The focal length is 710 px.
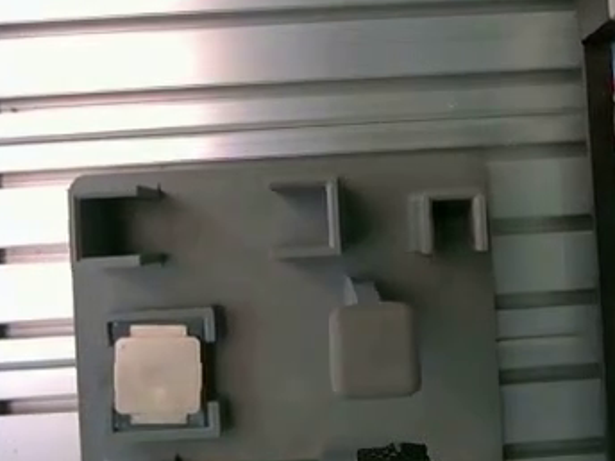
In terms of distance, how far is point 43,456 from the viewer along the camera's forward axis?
387mm

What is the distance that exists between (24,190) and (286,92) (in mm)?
150

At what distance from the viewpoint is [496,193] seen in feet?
1.224

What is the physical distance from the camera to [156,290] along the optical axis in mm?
376

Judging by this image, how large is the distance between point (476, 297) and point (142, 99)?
206mm

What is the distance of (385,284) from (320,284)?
34 mm

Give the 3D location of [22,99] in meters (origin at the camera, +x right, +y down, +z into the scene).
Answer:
(-0.152, -0.071, 0.386)

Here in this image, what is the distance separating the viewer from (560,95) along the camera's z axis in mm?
371

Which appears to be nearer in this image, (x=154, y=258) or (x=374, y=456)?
(x=374, y=456)

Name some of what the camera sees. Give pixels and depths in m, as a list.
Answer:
- cpu (158,372): 0.361 m
- grey plastic fixture (322,272): 0.373 m

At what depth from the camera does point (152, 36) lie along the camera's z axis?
0.381 metres

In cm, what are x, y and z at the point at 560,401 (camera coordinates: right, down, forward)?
(13.5, 9.1, 37.2)

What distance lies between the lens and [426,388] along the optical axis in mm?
371

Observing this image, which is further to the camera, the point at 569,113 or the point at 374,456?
the point at 569,113

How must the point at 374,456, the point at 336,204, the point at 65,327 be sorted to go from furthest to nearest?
the point at 65,327, the point at 336,204, the point at 374,456

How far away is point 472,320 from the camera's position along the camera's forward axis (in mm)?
370

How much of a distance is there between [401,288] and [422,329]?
0.079 ft

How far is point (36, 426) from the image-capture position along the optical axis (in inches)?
15.24
